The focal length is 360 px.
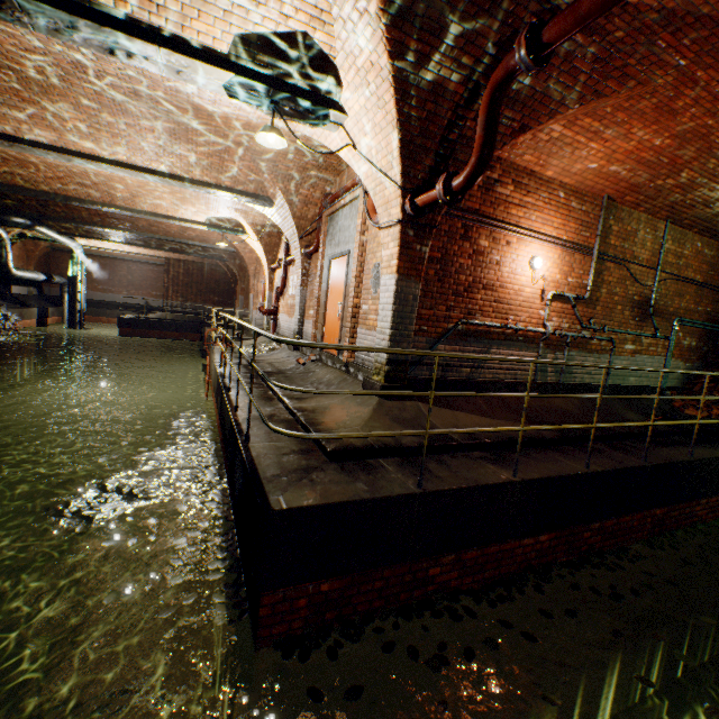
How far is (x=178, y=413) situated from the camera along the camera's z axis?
20.2m

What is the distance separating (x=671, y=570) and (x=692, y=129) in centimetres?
677

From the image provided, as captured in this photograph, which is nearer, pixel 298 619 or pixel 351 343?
pixel 298 619

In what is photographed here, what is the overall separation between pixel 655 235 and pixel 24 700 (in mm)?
14833

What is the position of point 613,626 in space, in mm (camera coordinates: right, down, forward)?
(3785, 3969, 5348)

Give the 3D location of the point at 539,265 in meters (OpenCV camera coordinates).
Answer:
(3.31, -1.72, 6.60)

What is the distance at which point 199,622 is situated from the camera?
22.4ft

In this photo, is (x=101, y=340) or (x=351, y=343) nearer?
(x=351, y=343)

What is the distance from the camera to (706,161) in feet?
19.5

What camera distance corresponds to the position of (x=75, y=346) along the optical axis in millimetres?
24281

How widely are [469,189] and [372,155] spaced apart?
1762 mm

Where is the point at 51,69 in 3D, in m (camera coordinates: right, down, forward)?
(-4.65, -4.38, 5.43)

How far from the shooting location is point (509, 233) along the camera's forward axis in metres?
6.26

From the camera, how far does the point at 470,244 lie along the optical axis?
19.7 feet

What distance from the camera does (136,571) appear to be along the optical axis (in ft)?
28.2

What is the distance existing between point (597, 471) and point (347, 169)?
23.8 feet

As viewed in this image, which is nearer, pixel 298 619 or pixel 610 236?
pixel 298 619

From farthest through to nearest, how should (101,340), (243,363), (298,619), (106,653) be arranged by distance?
(101,340) → (243,363) → (106,653) → (298,619)

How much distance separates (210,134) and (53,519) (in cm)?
1171

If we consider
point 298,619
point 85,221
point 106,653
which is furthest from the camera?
point 85,221

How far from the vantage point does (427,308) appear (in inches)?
230

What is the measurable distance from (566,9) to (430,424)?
14.6 feet

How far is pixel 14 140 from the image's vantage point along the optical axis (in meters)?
7.26
